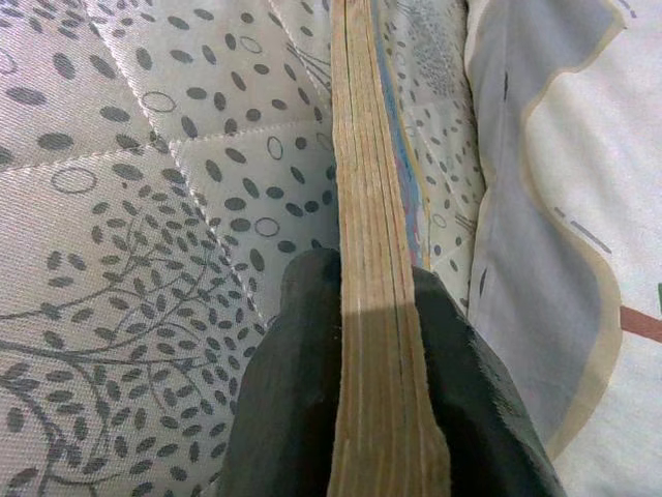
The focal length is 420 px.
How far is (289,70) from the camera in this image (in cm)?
16.7

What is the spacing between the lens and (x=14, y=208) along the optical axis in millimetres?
94

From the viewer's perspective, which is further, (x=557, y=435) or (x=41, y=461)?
(x=557, y=435)

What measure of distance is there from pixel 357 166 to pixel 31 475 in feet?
0.288

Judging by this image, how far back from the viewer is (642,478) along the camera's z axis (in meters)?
0.168

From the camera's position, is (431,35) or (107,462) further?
(431,35)

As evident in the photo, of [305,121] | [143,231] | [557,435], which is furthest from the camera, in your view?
[557,435]

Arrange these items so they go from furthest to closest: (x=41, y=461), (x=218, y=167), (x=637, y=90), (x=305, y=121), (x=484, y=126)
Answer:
(x=484, y=126) > (x=637, y=90) > (x=305, y=121) > (x=218, y=167) > (x=41, y=461)

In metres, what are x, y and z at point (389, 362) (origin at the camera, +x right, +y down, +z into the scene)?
(0.008, 0.017, 0.062)

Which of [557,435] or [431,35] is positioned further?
[431,35]

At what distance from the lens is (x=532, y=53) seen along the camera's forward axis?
1.045ft

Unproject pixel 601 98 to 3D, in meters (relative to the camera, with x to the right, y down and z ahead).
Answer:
(0.156, -0.086, 0.244)

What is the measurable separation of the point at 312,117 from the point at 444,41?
0.615 ft

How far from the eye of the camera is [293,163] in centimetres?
15.2

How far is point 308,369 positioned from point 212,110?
103 millimetres

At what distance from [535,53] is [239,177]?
284 mm

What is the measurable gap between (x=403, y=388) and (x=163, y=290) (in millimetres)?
73

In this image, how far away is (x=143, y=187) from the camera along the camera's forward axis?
114mm

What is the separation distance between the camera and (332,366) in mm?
64

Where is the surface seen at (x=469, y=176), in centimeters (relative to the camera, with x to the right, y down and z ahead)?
(8.6, -4.4, 26.8)

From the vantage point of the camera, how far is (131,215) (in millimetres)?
110

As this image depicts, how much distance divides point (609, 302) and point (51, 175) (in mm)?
229

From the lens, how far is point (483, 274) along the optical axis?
0.774 feet
